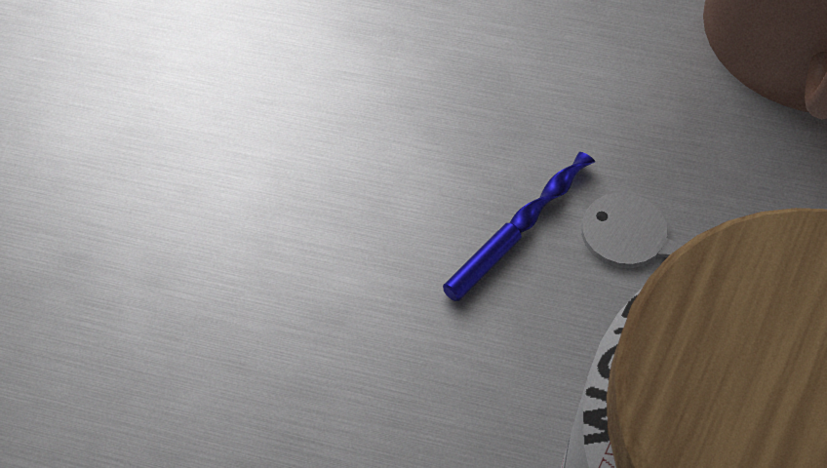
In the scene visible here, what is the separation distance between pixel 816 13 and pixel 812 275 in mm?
174

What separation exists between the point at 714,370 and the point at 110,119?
261mm

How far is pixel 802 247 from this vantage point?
0.20 m

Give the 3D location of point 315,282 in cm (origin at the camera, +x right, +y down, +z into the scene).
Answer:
(-3.2, 1.6, 34.1)

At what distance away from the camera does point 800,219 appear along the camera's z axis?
20.0 centimetres

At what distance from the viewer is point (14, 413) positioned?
31.8cm

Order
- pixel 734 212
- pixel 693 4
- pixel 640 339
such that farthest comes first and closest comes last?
pixel 693 4 → pixel 734 212 → pixel 640 339

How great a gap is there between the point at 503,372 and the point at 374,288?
0.166 feet

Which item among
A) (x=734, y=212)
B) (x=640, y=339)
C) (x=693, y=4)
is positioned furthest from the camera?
(x=693, y=4)

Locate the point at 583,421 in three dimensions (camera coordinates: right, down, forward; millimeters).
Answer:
(33, 36, 200)

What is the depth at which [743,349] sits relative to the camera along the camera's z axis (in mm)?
186

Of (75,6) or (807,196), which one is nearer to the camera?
(807,196)

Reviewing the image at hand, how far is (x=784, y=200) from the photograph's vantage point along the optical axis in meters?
0.35

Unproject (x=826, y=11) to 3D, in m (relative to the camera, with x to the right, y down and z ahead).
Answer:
(0.132, -0.071, 0.336)

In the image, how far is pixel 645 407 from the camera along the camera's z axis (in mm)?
181

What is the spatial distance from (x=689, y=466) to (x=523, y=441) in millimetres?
139

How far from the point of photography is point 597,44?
394 mm

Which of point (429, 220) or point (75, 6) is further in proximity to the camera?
point (75, 6)

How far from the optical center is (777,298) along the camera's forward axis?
191mm

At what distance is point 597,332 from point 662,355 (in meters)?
0.14

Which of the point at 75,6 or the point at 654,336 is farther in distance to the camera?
the point at 75,6

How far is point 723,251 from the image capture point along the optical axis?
7.75 inches
